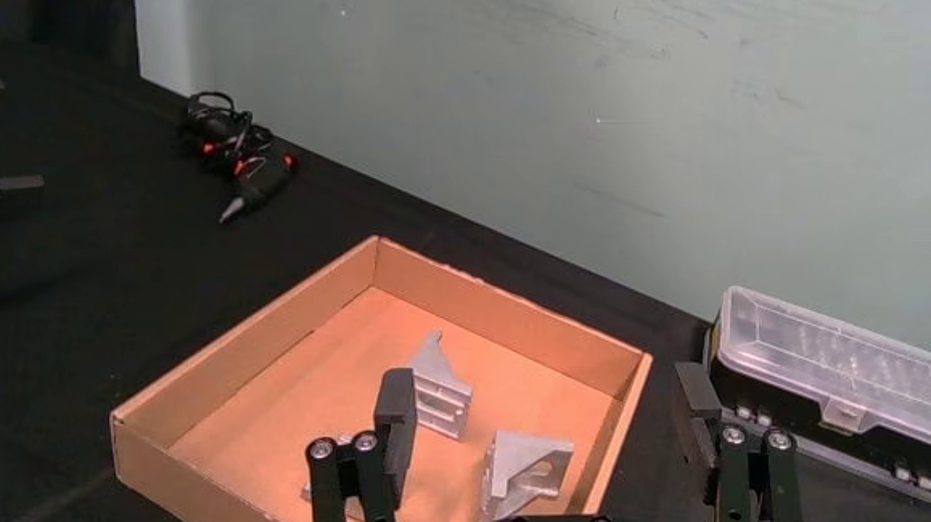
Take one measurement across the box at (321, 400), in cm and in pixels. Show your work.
Physical size ≈ 27.9 cm
Endpoints: (113, 434), (639, 350)
Apparent size = √((639 - 113)² + (434 - 350)²) = 533 px
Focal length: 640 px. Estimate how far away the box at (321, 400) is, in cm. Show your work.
Distance from the camera = focal length × physical size / apparent size = 640 × 27.9 / 533 = 33.5 cm
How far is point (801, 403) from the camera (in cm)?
37.9
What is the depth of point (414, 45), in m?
0.87
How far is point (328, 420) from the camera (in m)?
0.34
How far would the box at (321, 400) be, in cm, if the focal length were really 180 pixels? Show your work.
Distance from the camera = focal length × physical size / apparent size = 180 × 27.9 / 533 = 9.4 cm
